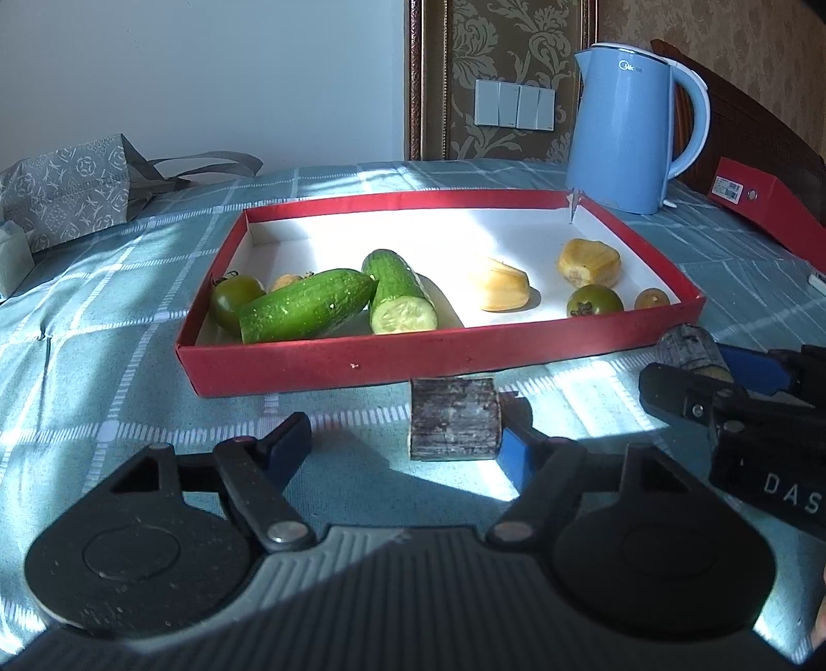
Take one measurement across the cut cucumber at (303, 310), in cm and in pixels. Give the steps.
Physical size ≈ 7.2 cm
Edge pixels: (241, 336), (374, 281)
Size in the image = √((374 − 241)² + (336 − 281)²) = 144 px
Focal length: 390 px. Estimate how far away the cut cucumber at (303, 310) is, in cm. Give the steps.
Depth = focal length × physical size ÷ size in the image = 390 × 7.2 ÷ 144 = 19.5 cm
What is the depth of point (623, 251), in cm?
28.1
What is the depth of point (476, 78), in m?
0.58
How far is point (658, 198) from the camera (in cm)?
43.6
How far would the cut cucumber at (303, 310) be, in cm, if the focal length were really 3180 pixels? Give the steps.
Depth = focal length × physical size ÷ size in the image = 3180 × 7.2 ÷ 144 = 159.0 cm
